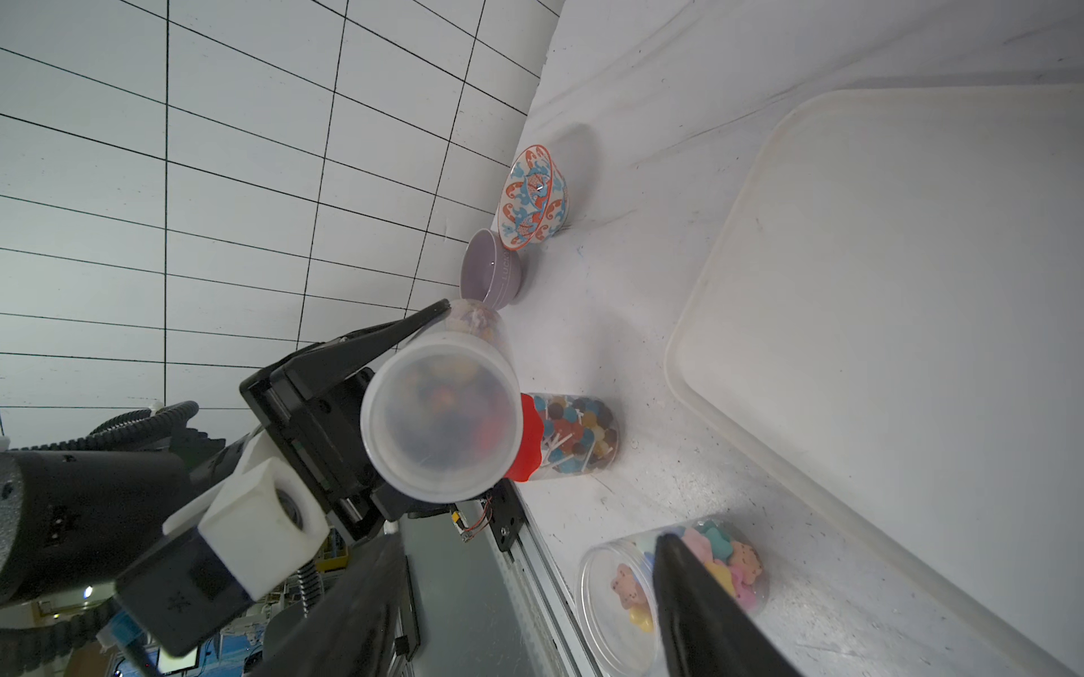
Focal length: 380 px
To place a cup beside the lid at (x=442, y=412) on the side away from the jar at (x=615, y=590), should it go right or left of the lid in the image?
left
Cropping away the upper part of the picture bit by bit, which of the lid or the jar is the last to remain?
the jar
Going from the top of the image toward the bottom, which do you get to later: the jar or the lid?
the jar
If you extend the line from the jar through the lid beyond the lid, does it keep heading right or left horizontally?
left
